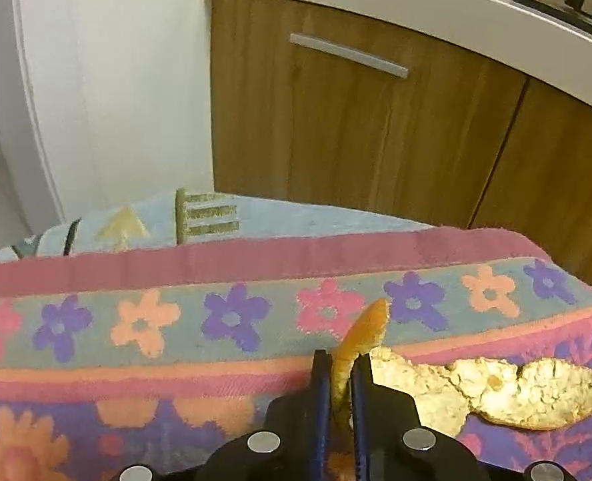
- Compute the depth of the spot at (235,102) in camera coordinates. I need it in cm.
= 53.5
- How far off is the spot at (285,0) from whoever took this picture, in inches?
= 15.4
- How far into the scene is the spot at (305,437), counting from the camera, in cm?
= 8.2
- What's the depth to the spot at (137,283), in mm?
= 169
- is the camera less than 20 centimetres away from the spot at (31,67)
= No
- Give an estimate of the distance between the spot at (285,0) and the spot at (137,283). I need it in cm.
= 36.1
